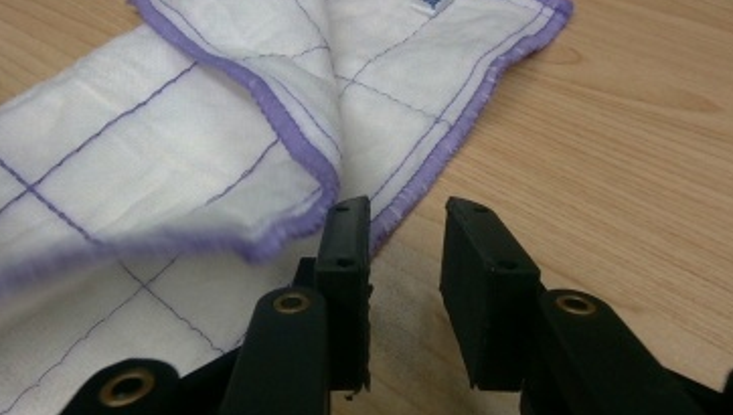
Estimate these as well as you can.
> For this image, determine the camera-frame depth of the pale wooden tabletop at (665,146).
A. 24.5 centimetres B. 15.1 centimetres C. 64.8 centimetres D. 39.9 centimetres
B. 15.1 centimetres
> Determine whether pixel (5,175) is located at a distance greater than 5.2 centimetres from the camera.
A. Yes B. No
A. Yes
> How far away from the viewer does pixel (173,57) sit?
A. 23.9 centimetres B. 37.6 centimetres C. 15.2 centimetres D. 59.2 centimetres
C. 15.2 centimetres
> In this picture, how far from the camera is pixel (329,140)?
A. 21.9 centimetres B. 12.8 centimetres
B. 12.8 centimetres
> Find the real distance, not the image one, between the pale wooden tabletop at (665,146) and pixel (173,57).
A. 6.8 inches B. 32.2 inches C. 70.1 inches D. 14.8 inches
A. 6.8 inches
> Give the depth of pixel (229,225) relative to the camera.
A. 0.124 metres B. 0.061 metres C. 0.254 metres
A. 0.124 metres
